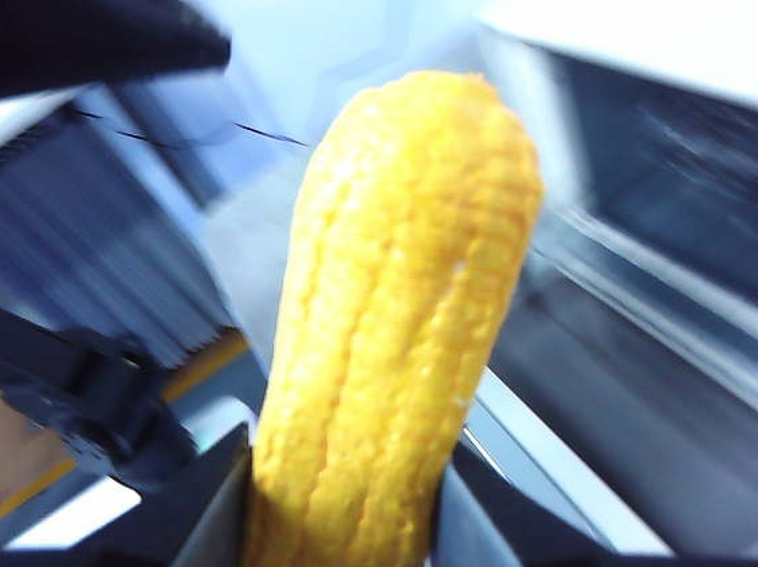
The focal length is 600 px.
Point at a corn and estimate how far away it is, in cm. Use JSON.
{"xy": [416, 207], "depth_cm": 9.2}
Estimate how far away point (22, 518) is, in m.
0.60
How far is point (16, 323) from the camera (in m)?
0.42
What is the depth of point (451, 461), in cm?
10.4
